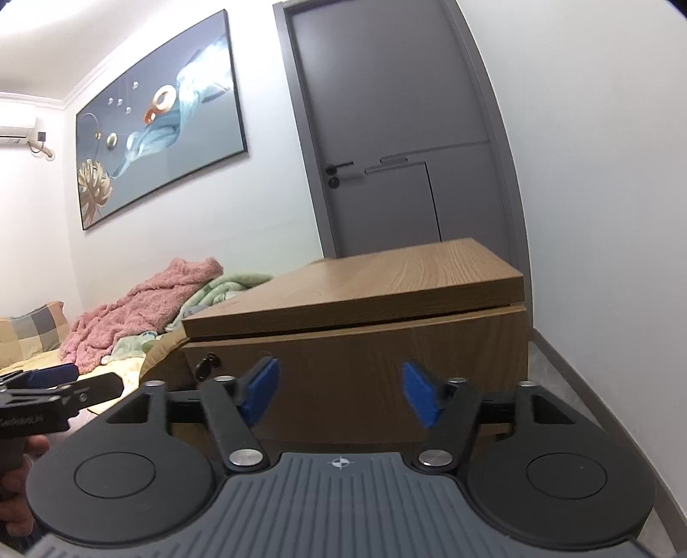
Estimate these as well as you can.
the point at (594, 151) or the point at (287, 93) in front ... the point at (594, 151)
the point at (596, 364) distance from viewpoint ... 2.4 ft
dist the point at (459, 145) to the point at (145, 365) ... 4.8 ft
